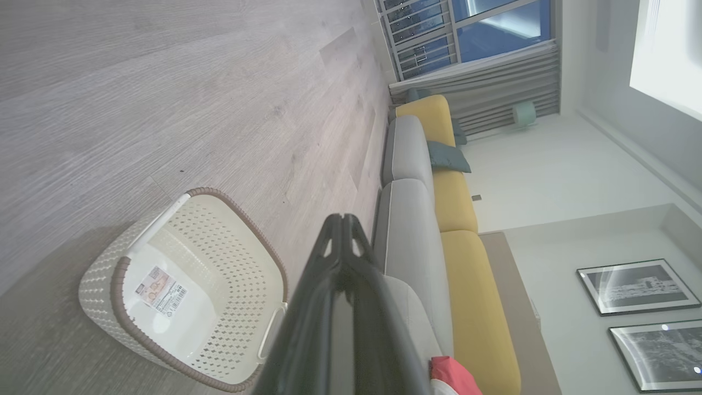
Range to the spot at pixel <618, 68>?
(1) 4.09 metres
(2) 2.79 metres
(2)
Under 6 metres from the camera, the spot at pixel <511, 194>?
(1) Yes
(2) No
(1)
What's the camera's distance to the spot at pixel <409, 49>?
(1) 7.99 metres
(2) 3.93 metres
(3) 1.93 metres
(2)
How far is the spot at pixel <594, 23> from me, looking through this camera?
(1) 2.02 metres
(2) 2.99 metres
(2)
